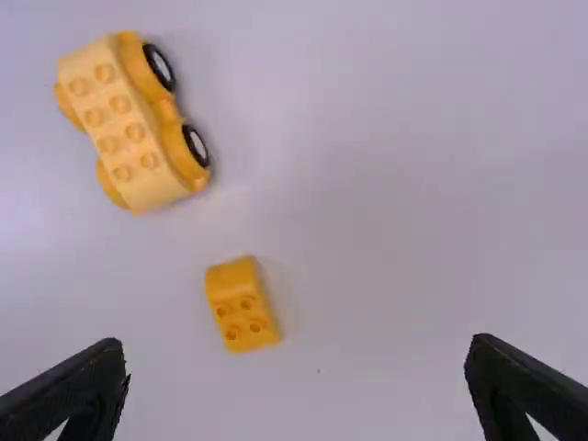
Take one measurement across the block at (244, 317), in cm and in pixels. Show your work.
Actual size ≈ 5.8 cm
Edge pixels: (226, 263), (255, 349)
Size in pixels = √((255 - 226)² + (349 - 263)²) = 91 px
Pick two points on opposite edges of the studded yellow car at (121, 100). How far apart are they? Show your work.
Actual size ≈ 8.9 cm
Edge pixels: (93, 42), (171, 201)
Size in pixels = √((171 - 93)² + (201 - 42)²) = 177 px
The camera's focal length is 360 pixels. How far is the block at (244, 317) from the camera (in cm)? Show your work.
Distance from the camera = focal length · actual size / size in pixels = 360 · 5.8 / 91 = 22.9 cm
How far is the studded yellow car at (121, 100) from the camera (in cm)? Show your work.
Distance from the camera = focal length · actual size / size in pixels = 360 · 8.9 / 177 = 18.1 cm
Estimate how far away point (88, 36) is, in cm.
21.4
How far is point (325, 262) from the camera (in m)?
0.236
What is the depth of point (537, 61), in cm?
20.5
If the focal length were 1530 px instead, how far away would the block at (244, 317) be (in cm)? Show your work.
Distance from the camera = focal length · actual size / size in pixels = 1530 · 5.8 / 91 = 97.5 cm
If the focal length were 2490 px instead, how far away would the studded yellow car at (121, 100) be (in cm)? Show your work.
Distance from the camera = focal length · actual size / size in pixels = 2490 · 8.9 / 177 = 125.2 cm
